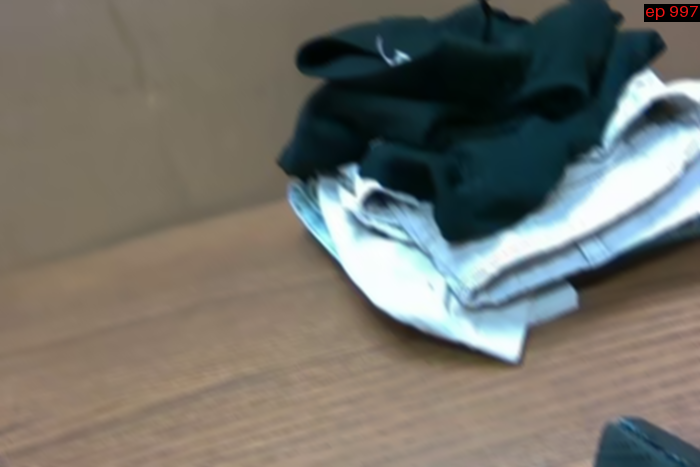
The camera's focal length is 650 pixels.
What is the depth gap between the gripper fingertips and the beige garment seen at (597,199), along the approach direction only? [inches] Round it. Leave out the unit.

10

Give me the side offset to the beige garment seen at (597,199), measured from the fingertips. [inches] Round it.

right 7

